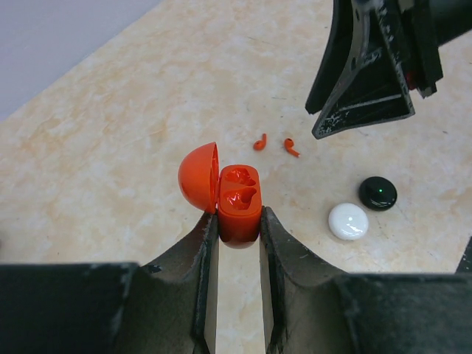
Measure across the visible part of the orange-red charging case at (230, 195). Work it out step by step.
Real span ≈ 4.8 cm
Edges: (192, 151), (259, 228)
Span in pixels = √((259 − 192)² + (228 − 151)²) = 102 px
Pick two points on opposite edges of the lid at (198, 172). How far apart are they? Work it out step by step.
Real span ≈ 3.0 cm
Edges: (198, 147), (198, 208)
Span in pixels = 208 − 147 = 61 px
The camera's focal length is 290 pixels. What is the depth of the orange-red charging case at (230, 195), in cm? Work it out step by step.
Distance from the camera = focal length × real span ÷ span in pixels = 290 × 4.8 ÷ 102 = 13.6 cm
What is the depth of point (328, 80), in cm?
25.4
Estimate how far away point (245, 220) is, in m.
0.12
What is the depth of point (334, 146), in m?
0.44
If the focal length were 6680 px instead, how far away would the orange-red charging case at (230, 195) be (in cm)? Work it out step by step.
Distance from the camera = focal length × real span ÷ span in pixels = 6680 × 4.8 ÷ 102 = 314.4 cm
